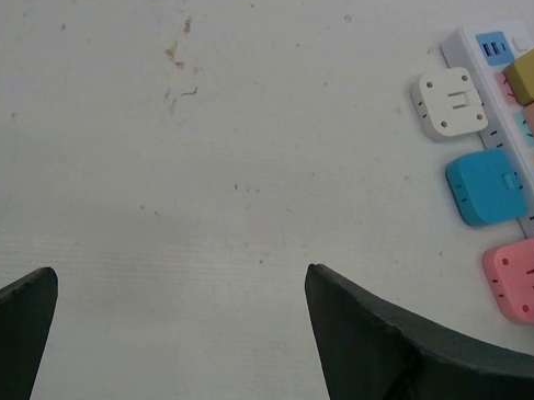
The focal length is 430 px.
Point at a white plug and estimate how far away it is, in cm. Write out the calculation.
Location: (445, 96)
Opposite edges: (418, 114), (479, 94)
Span in the image = sqrt((479 - 418)**2 + (114 - 94)**2) = 64 px
Real span ~ 6.2 cm
Distance from the camera = focal length * real span / span in the image = 430 * 6.2 / 64 = 41.7 cm
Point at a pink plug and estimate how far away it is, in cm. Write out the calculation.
Location: (517, 269)
Opposite edges: (515, 243), (515, 321)
Span in the image = 321 - 243 = 78 px
Real span ~ 6.5 cm
Distance from the camera = focal length * real span / span in the image = 430 * 6.5 / 78 = 35.8 cm
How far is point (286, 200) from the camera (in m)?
0.353
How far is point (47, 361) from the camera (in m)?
0.289
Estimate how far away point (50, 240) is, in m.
0.311
